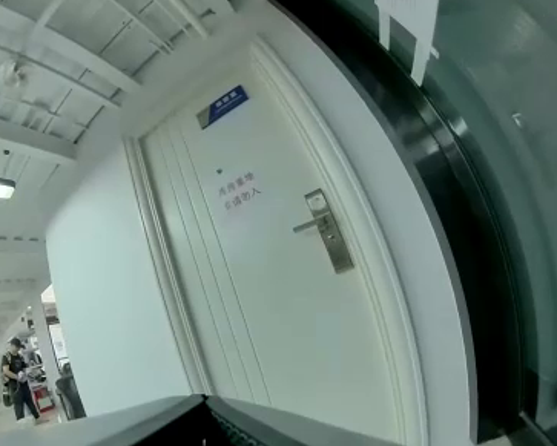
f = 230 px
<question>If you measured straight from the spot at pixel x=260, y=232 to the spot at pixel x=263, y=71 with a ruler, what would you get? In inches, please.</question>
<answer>about 33 in</answer>
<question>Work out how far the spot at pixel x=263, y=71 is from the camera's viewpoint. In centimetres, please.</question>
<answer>about 116 cm</answer>
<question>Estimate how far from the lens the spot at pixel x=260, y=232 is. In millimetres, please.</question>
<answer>about 1043 mm</answer>
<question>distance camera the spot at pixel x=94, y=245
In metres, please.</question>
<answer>about 1.34 m</answer>
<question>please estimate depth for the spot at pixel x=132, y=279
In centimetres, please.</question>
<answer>about 118 cm</answer>
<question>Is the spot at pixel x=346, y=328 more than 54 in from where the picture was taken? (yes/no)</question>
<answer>no</answer>
